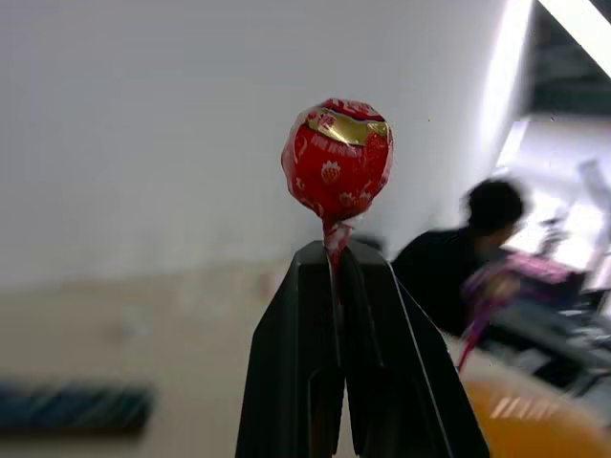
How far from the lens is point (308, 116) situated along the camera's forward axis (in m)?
0.087

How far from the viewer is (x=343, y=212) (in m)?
0.087

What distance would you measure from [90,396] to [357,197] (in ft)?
1.305

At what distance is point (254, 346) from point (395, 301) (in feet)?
0.088

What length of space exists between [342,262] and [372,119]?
34 millimetres

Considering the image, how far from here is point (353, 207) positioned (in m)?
0.087

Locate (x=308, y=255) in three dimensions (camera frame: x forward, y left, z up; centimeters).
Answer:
(7.8, -0.1, -0.6)

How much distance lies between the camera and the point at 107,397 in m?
0.374

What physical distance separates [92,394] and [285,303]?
0.396 m

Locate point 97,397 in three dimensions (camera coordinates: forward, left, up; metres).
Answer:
(0.369, 0.206, -0.167)

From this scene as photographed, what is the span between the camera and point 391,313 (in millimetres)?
67

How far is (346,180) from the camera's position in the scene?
0.279 feet

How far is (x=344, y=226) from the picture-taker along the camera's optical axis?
0.089 meters

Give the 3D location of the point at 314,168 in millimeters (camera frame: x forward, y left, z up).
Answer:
(85, -2, 14)

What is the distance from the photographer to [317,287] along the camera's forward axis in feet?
0.230

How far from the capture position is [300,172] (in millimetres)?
87
